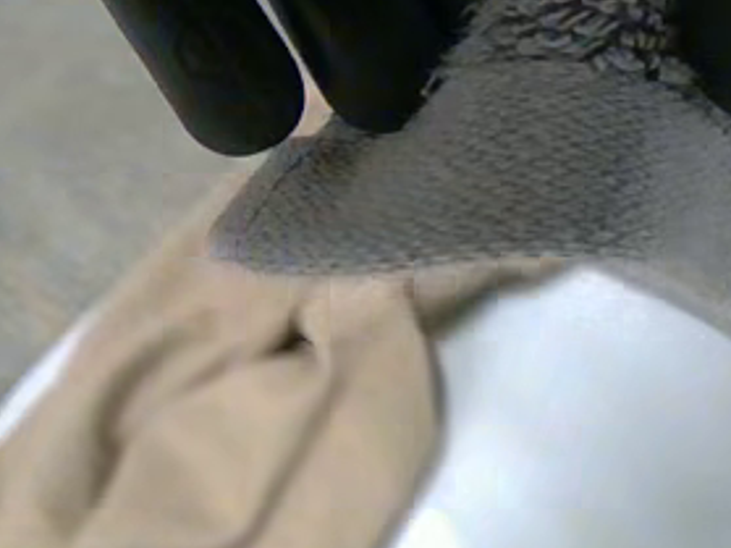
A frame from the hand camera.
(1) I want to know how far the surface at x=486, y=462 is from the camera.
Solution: It's 30.3 cm away.
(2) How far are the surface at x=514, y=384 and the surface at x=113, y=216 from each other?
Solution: They're about 42.2 cm apart.
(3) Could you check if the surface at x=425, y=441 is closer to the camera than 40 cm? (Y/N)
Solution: Y.
